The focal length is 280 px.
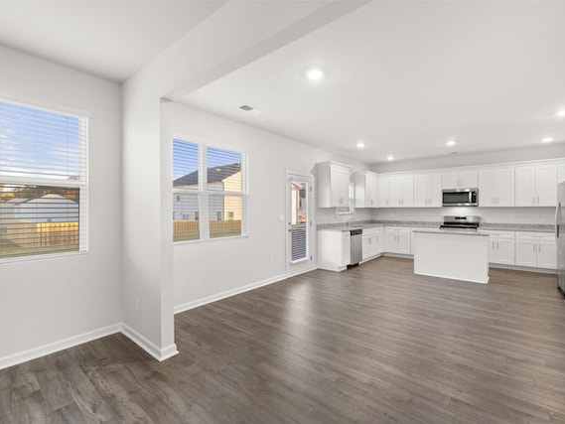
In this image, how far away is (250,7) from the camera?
6.04 feet

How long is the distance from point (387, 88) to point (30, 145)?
3.77m

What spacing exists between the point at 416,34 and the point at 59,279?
3972 millimetres

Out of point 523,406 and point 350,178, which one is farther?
point 350,178

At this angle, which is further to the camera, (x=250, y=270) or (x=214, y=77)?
(x=250, y=270)

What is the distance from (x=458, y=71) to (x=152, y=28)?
114 inches

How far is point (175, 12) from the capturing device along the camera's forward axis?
2091 mm

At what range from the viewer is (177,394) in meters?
2.16

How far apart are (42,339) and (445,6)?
4429mm

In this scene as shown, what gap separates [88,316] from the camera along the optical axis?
9.95 feet

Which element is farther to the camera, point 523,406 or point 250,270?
point 250,270

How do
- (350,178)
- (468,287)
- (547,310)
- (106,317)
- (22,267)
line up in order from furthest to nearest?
(350,178)
(468,287)
(547,310)
(106,317)
(22,267)

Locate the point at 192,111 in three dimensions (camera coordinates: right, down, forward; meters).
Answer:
(-1.27, -1.41, 3.97)

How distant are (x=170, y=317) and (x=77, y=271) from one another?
1.13 m

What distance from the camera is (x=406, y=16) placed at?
2059mm

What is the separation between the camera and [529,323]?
3.42 m

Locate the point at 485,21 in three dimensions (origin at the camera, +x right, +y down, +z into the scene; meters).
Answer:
(1.51, -1.42, 2.09)

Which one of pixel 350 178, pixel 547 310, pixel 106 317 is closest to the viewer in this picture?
pixel 106 317

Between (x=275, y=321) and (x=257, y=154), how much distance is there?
9.14 feet

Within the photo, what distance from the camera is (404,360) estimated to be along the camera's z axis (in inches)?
102

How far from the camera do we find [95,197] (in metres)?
3.07

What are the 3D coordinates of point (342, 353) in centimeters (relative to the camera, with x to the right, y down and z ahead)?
(58, 137, 273)

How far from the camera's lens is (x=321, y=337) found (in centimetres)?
308
